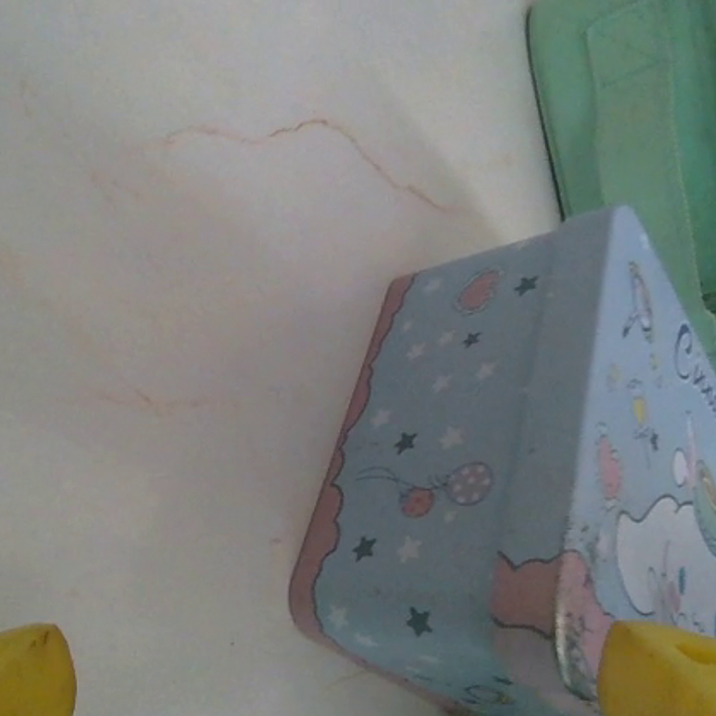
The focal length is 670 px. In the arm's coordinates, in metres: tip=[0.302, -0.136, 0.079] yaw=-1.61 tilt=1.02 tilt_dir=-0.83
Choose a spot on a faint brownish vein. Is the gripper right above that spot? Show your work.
Faint brownish vein: at (340, 129)
Spot straight below the gripper: (91, 625)
Gap right in the picture ≈ 0.074 m
Gap up in the picture ≈ 0.146 m
Picture right, in the arm's axes = (cos(yaw), sin(yaw)) = (cos(-1.61), sin(-1.61)) = (-0.039, -0.999)
Picture up, in the arm's axes = (-sin(yaw), cos(yaw)) = (0.999, -0.039)
Move = gap right × picture right + gap up × picture up = 0.074 × (-0.039, -0.999) + 0.146 × (0.999, -0.039) = (0.143, -0.080) m
New position = tip + move = (0.302, -0.136) + (0.143, -0.080) = (0.445, -0.216) m
Length of the move = √(0.143² + (-0.080)²) = 0.164 m
Lined up (within 0.02 m)? 0.164 ≥ 0.02, so no
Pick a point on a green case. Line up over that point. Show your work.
Green case: at (677, 103)
Spot straight below the gripper: (91, 625)
Gap right in the picture ≈ 0.219 m
Gap up in the picture ≈ 0.200 m
Picture right, in the arm's axes = (cos(yaw), sin(yaw)) = (cos(-1.61), sin(-1.61)) = (-0.039, -0.999)
Picture up, in the arm's axes = (-sin(yaw), cos(yaw)) = (0.999, -0.039)
Move = gap right × picture right + gap up × picture up = 0.219 × (-0.039, -0.999) + 0.200 × (0.999, -0.039) = (0.191, -0.227) m
New position = tip + move = (0.302, -0.136) + (0.191, -0.227) = (0.493, -0.363) m
Length of the move = √(0.191² + (-0.227)²) = 0.297 m
Lined up already (within 0.02 m)? 0.297 ≥ 0.02, so no
